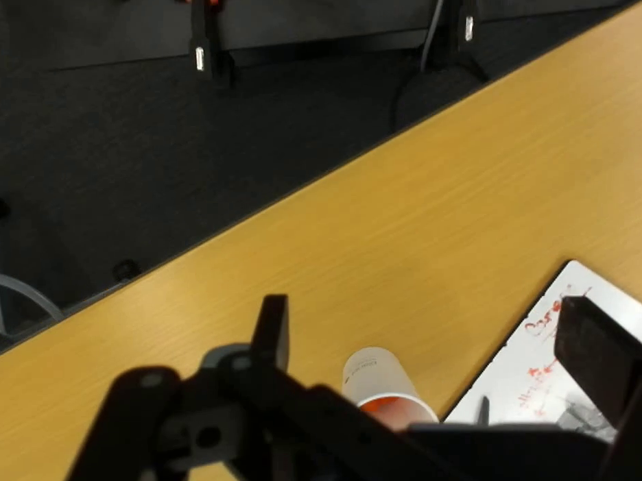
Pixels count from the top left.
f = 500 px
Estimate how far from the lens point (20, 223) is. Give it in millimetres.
It's 1538 mm away.
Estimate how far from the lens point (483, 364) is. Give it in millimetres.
It's 508 mm away.
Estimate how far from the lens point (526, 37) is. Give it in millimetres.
It's 1383 mm away.
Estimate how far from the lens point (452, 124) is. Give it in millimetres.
It's 444 mm away.
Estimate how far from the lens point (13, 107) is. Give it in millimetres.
It's 1461 mm away.
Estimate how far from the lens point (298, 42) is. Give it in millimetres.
It's 461 mm away.
